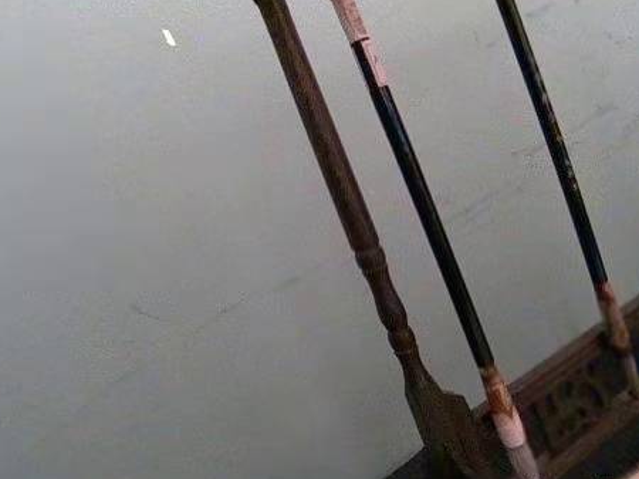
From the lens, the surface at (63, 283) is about 13.5 in away.
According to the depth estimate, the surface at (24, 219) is 13.1 in from the camera.
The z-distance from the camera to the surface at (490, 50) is 16.2 in.
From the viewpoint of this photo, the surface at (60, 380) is 13.8 in away.
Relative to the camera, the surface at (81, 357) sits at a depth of 13.9 in.
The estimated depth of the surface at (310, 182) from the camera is 15.1 in.
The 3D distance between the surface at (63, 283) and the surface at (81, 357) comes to 1.9 in.
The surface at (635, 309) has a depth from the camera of 10.4 in.
